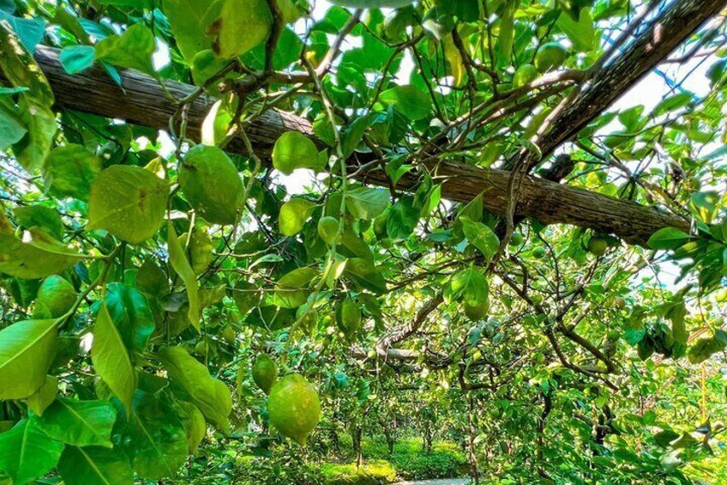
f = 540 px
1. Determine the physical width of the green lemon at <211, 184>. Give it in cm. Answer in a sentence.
The green lemon at <211, 184> is approximately 5.7 cm in width.
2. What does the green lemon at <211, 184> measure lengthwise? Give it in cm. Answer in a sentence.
The true length of the green lemon at <211, 184>, not its pixel size, is 8.4 cm.
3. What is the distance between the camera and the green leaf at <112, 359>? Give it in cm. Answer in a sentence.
The distance from the camera to the green leaf at <112, 359> comes out to 48.7 cm.
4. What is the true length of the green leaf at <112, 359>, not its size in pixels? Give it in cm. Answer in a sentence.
The true length of the green leaf at <112, 359>, not its pixel size, is 10.1 cm.
